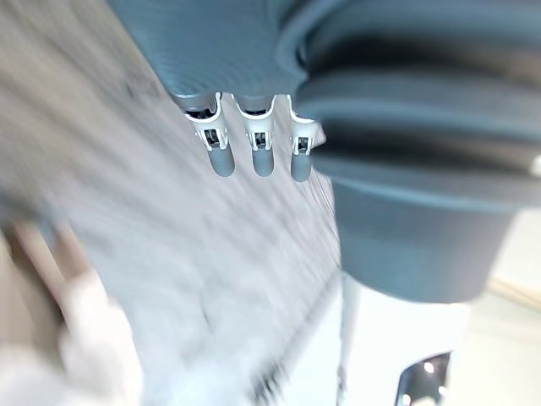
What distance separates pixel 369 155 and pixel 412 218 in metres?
0.022

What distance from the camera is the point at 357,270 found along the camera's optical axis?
0.085 metres

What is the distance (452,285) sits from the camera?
0.074m

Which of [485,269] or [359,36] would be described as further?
[485,269]

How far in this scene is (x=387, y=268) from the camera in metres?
0.078

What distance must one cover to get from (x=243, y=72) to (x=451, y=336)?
0.350 feet

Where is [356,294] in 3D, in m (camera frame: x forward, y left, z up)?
(0.086, -0.027, -0.028)

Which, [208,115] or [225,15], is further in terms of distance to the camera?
[208,115]

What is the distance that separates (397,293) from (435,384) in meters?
0.049

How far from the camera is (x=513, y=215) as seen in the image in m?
0.066

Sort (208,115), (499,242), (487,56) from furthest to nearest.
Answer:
1. (208,115)
2. (499,242)
3. (487,56)

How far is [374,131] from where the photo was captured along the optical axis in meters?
0.060

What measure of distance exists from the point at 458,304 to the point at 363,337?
3.3 centimetres

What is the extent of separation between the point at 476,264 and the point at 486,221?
1.4 centimetres

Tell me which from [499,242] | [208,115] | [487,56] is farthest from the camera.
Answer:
[208,115]

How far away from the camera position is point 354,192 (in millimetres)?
74

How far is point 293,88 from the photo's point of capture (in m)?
0.081

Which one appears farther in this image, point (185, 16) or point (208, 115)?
point (208, 115)

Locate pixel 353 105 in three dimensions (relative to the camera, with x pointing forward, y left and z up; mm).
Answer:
(57, -17, 23)

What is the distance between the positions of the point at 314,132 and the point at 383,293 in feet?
0.376

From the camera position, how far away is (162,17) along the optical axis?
0.217 feet

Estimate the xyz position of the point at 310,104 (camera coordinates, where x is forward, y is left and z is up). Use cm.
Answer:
(6.3, -0.8, 2.6)

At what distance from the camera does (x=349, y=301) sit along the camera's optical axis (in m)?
0.090
